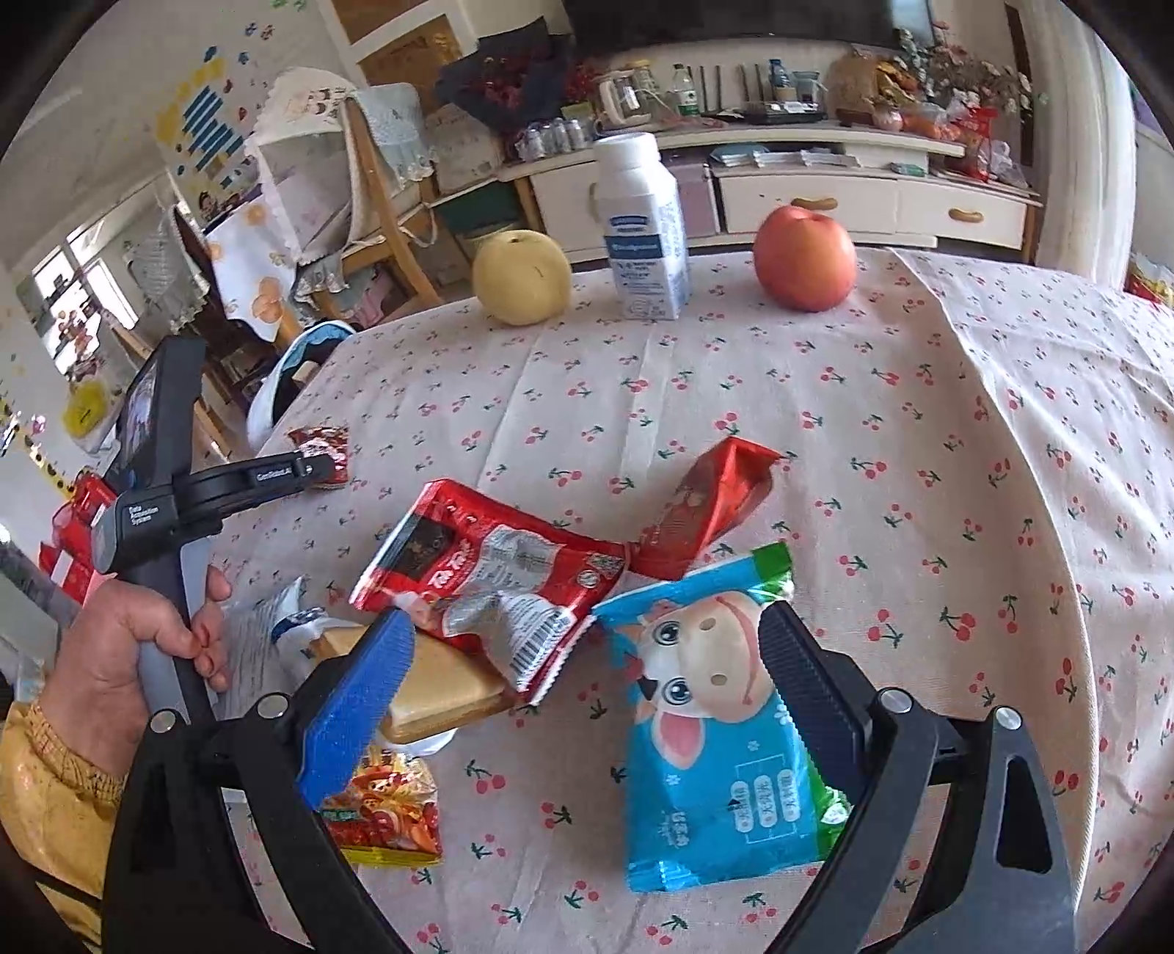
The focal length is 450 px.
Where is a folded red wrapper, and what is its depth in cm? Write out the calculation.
Position in the image: (712, 500)
Opposite edges: (653, 577), (758, 444)
Span in pixels = √((758 − 653)² + (577 − 444)²) = 169 px
True span ≈ 6.4 cm
Distance from the camera = focal length × true span ÷ span in pixels = 450 × 6.4 ÷ 169 = 17.0 cm
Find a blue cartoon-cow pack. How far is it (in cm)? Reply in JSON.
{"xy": [720, 734], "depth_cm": 12.0}
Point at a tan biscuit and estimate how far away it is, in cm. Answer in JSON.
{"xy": [434, 690], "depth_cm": 14.0}
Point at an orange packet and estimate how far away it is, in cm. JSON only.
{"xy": [382, 808], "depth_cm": 11.9}
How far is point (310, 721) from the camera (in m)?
0.063
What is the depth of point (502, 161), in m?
1.188
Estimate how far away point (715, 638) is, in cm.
13.9
